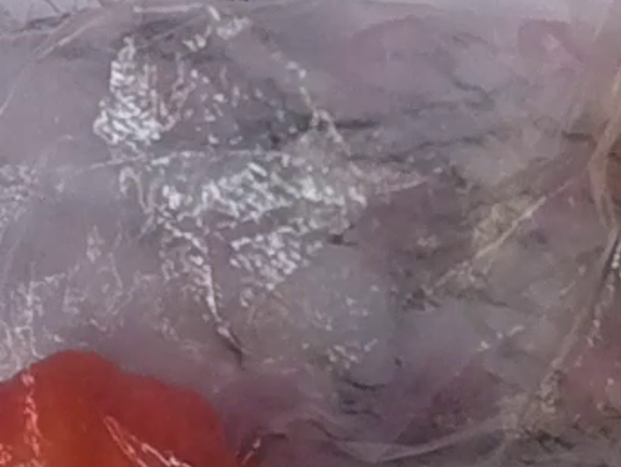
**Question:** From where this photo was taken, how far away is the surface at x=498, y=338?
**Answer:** 5.3 inches.

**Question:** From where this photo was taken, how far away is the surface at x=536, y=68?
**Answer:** 5.5 inches.

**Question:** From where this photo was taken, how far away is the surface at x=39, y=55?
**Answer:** 6.6 inches.

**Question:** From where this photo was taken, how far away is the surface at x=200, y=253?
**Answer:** 5.9 inches.

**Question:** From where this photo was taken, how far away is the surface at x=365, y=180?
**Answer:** 5.7 inches.

